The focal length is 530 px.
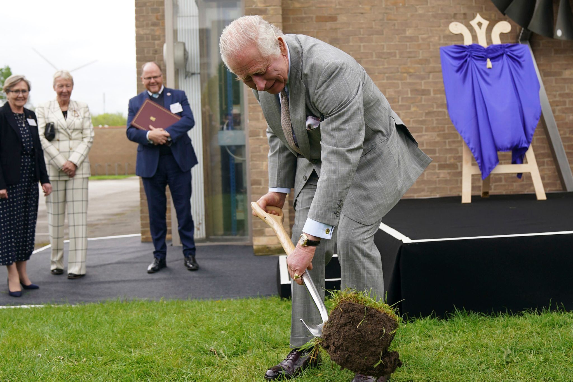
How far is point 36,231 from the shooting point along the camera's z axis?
7.85 metres

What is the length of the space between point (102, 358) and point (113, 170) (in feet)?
106

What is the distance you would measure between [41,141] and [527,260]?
3.73 m

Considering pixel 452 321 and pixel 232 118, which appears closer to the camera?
pixel 452 321

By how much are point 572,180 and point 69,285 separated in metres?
4.70

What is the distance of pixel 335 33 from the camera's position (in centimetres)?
529

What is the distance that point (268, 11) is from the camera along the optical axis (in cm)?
494

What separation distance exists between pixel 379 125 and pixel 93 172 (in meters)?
33.9

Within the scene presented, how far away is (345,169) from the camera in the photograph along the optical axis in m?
1.76

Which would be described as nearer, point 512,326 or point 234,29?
point 234,29

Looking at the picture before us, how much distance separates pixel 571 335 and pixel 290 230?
10.2ft

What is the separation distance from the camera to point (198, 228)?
18.8 feet

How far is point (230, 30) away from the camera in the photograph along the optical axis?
1698 mm

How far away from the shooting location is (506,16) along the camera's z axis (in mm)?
5336

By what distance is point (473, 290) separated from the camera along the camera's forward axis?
2.76 metres

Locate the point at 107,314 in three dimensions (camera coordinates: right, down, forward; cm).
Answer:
(-108, 74, 318)

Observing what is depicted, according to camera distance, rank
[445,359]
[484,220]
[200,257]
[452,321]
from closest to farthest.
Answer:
[445,359] → [452,321] → [484,220] → [200,257]

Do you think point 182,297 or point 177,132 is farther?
point 177,132

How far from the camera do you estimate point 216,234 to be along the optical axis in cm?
577

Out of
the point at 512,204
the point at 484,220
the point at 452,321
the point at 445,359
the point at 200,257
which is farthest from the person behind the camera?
the point at 200,257

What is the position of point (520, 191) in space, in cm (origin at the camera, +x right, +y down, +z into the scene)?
(242, 1, 546)

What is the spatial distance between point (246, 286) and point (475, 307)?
5.51ft

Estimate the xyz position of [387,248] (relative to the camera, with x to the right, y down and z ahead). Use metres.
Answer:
(0.56, 0.32, 2.90)
